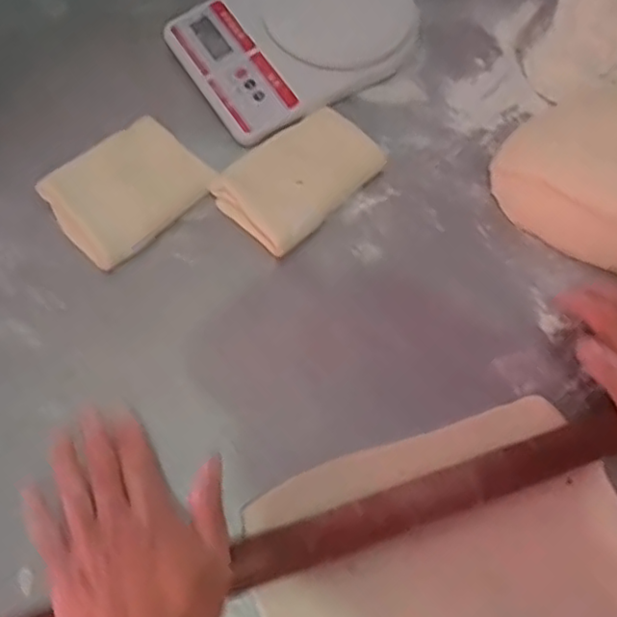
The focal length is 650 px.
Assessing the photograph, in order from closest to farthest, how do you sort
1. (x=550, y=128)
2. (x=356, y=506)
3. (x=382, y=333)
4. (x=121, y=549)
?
(x=121, y=549) < (x=356, y=506) < (x=382, y=333) < (x=550, y=128)

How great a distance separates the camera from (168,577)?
1.176 ft

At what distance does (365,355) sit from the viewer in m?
0.50

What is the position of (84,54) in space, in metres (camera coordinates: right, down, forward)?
(-0.217, -0.246, 0.630)

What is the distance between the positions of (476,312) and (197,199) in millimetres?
242

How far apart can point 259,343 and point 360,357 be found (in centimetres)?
7.8

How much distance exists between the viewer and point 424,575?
0.42 metres

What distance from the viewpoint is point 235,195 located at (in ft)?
1.73

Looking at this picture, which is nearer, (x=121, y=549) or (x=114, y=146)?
(x=121, y=549)

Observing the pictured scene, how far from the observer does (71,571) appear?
363 millimetres

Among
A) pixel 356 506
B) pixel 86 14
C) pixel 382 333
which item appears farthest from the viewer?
pixel 86 14

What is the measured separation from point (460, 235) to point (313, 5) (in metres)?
0.26

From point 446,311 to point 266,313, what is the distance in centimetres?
14.2

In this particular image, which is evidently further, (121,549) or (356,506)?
(356,506)

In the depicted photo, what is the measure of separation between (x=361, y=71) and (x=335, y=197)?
5.60 inches

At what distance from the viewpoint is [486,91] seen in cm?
61.2

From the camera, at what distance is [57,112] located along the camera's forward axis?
0.59 meters

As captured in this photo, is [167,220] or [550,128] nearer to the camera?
[167,220]

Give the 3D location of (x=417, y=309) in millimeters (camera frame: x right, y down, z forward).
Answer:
(86, 1, 517)

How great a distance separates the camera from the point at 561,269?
526mm

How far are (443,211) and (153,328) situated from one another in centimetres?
25.6

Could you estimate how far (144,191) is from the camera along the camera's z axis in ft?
1.69

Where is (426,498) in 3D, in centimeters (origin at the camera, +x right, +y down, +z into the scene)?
(7.4, 11.9, 41.2)
